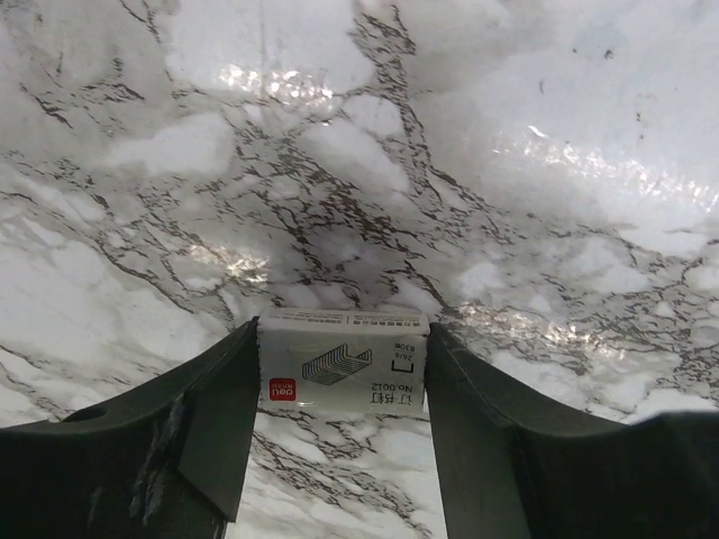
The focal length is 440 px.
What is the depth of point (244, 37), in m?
0.122
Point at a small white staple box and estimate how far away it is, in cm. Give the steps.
Pixel: (326, 359)
Endpoints: (339, 410), (344, 311)
Size in the image = √((344 - 339)² + (410 - 311)²) = 99 px
Actual size ≈ 3.3 cm
Depth = focal length × actual size / size in the image = 440 × 3.3 / 99 = 14.7 cm
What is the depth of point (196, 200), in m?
0.139
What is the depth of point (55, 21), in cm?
12.2
